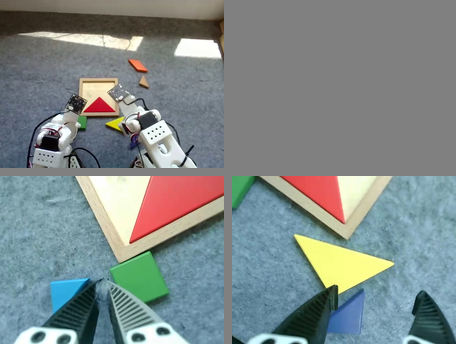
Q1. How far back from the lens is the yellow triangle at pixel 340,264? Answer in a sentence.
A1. I'd say 5.7 inches.

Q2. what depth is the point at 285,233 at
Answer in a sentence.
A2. I'd say 5.8 inches.

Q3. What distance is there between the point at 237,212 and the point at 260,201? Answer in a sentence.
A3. It's about 0.9 inches.

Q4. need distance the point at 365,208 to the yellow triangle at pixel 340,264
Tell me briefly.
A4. About 2.2 inches apart.

